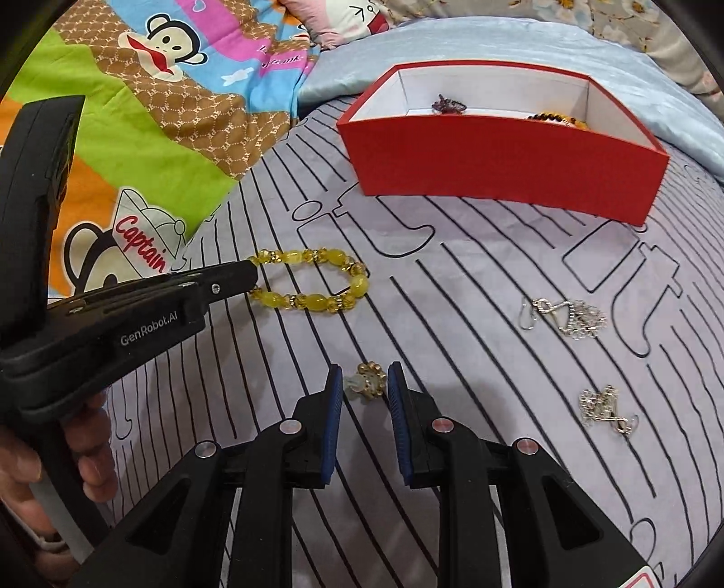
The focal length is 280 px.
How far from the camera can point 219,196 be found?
0.333m

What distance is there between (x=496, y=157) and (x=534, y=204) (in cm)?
4.6

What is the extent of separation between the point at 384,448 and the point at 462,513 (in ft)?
0.264

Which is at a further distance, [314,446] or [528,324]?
[528,324]

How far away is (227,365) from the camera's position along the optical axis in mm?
171

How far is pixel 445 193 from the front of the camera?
18.4 cm

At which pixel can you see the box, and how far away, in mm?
[505, 158], 138 mm

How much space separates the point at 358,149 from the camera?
17.2cm

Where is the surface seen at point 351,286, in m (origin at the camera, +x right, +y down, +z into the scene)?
(-0.007, -0.011, 0.170)

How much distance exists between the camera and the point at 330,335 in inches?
6.29

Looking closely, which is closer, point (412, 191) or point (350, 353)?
point (350, 353)

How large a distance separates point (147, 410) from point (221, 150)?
0.389 m

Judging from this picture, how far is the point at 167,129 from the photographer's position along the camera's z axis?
0.274m

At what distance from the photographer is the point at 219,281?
5.14 inches

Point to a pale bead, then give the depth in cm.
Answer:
(366,382), 13.8 cm

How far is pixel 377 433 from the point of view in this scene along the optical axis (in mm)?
126

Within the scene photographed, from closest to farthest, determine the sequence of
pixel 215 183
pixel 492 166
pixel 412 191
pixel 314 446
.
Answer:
pixel 314 446
pixel 492 166
pixel 412 191
pixel 215 183

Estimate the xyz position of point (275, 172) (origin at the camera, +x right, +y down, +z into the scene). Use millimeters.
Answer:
(-98, -148, 278)

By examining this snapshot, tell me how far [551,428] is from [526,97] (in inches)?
12.71
